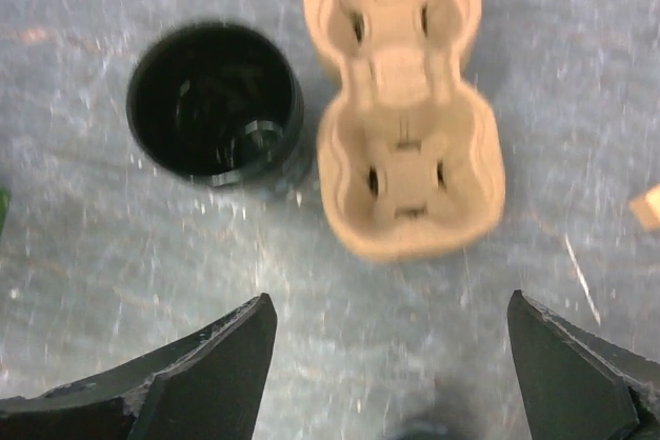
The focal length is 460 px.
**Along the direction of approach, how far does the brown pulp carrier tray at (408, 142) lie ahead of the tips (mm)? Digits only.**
167

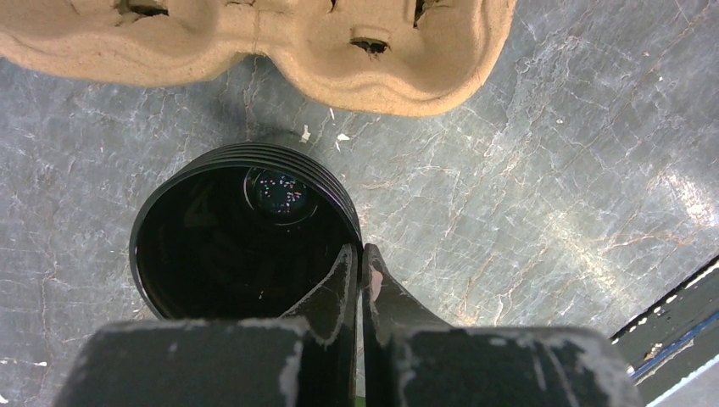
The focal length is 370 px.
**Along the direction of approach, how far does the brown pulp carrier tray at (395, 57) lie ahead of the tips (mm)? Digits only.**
99

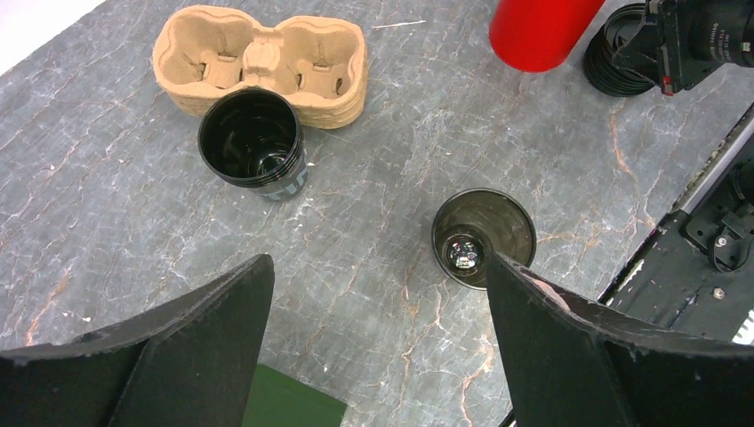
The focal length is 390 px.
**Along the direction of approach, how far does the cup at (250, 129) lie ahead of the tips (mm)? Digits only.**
231

